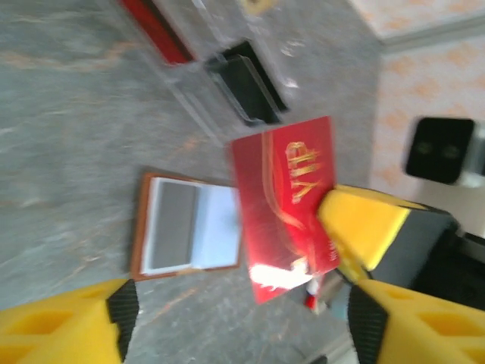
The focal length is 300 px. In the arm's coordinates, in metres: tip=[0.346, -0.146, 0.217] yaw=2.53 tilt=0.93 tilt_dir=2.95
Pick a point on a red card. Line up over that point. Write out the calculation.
Red card: pixel (284, 201)
Where the gripper would land: (39, 212)
Gap right in the picture ~ 0.050 m
Gap up in the picture ~ 0.021 m
Picture right, in the arm's axes = (cos(yaw), sin(yaw)) = (cos(2.53), sin(2.53)) = (-0.819, 0.574)
Picture up, in the arm's axes = (-sin(yaw), cos(yaw)) = (-0.574, -0.819)
Move = gap right * picture right + gap up * picture up = 0.050 * (-0.819, 0.574) + 0.021 * (-0.574, -0.819) = (-0.053, 0.012) m
New position = tip + move = (0.346, -0.146) + (-0.053, 0.012) = (0.293, -0.134) m
Distance to move = sqrt((-0.053)**2 + 0.012**2) = 0.054 m
Lined up to begin with (within 0.02 m)? 0.054 >= 0.02, so no
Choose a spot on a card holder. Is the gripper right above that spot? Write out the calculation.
Card holder: pixel (189, 227)
Where the gripper would land: (39, 212)
Gap right in the picture ~ 0.135 m
Gap up in the picture ~ -0.040 m
Picture right, in the arm's axes = (cos(yaw), sin(yaw)) = (cos(2.53), sin(2.53)) = (-0.819, 0.574)
Picture up, in the arm's axes = (-sin(yaw), cos(yaw)) = (-0.574, -0.819)
Move = gap right * picture right + gap up * picture up = 0.135 * (-0.819, 0.574) + (-0.040) * (-0.574, -0.819) = (-0.088, 0.110) m
New position = tip + move = (0.346, -0.146) + (-0.088, 0.110) = (0.258, -0.036) m
Distance to move = sqrt((-0.088)**2 + 0.110**2) = 0.141 m
Lined up (within 0.02 m)? 0.141 >= 0.02, so no
